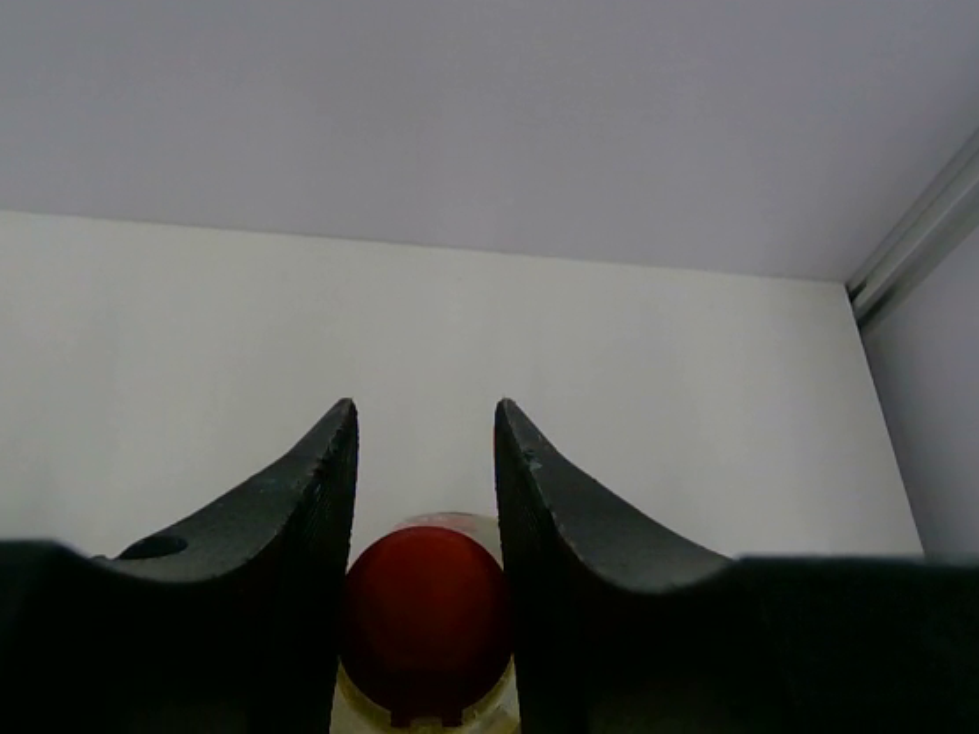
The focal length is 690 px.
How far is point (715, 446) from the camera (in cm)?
51.6
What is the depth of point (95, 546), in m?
0.460
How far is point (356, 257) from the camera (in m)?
0.605
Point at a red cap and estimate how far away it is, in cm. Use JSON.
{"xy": [426, 632], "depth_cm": 10.4}
